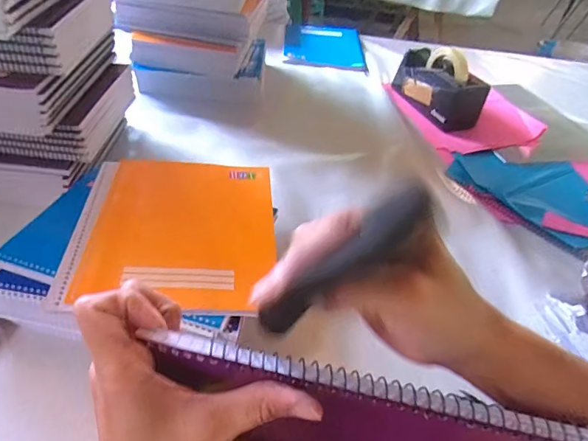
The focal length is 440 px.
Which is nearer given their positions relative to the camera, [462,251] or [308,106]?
[462,251]

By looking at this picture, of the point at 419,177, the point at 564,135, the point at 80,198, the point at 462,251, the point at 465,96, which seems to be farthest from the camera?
the point at 564,135

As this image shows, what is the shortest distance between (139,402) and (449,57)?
83.8 cm

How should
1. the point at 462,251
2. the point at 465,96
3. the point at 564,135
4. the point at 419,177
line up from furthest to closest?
the point at 564,135 → the point at 465,96 → the point at 419,177 → the point at 462,251

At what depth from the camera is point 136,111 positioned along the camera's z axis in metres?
0.789

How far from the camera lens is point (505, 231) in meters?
0.641

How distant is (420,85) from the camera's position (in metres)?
0.895

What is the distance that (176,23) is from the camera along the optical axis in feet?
2.494

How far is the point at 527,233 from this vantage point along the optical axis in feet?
2.128

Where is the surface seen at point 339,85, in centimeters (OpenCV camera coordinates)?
(9.5, -28.7, 94.8)

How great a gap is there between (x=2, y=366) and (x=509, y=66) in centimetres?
131.1

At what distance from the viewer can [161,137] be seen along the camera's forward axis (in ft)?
2.437

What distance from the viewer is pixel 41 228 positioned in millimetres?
469

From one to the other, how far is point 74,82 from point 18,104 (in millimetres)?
84

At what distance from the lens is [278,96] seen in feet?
2.930

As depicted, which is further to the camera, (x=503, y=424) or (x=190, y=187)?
(x=190, y=187)

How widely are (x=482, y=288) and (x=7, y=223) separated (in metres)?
0.614

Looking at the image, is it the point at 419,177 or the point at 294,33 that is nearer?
the point at 419,177

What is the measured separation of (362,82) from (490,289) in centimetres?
56.9

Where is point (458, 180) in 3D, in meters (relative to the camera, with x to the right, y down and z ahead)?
(0.267, -0.066, 0.740)

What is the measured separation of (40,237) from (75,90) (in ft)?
0.665

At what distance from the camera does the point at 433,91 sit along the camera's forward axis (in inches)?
33.67

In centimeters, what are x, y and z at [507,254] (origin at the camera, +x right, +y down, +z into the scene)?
(28.3, 4.5, 60.6)
